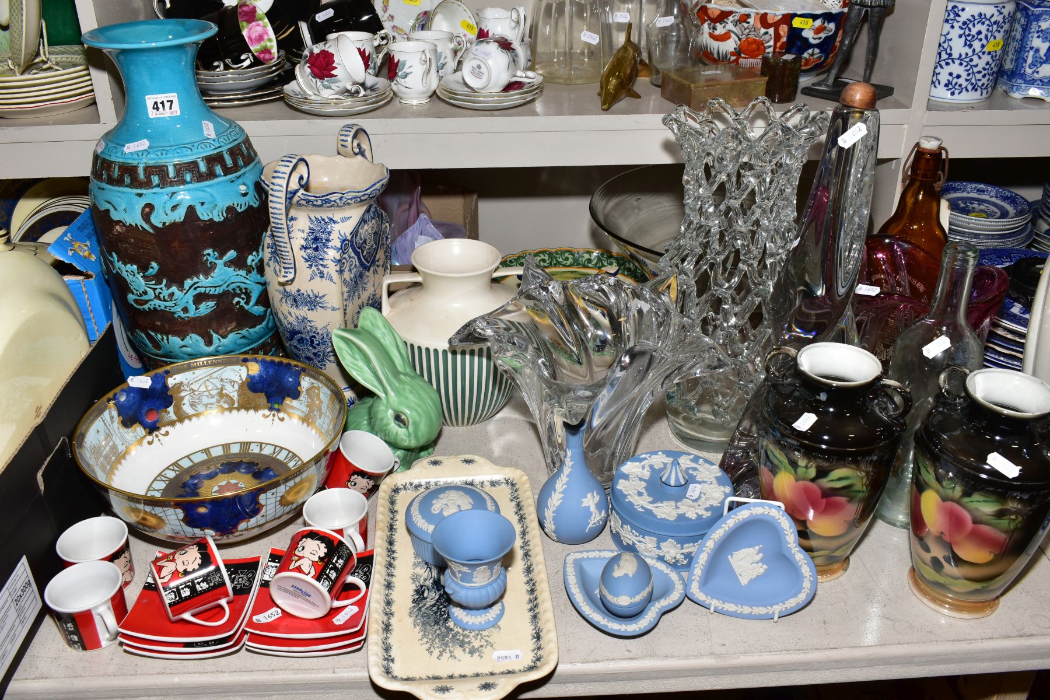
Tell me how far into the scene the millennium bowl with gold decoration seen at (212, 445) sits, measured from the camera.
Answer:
approximately 1233 millimeters
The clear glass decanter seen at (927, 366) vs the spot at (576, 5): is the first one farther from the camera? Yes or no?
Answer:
no
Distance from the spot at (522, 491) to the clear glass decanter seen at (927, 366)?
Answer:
approximately 401 millimeters
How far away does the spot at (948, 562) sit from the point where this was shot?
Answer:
approximately 1045 millimeters
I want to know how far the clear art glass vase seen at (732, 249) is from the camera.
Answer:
approximately 1203 millimeters
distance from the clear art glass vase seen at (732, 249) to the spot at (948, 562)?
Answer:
approximately 361 millimeters
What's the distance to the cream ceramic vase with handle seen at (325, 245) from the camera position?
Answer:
approximately 1198 millimeters
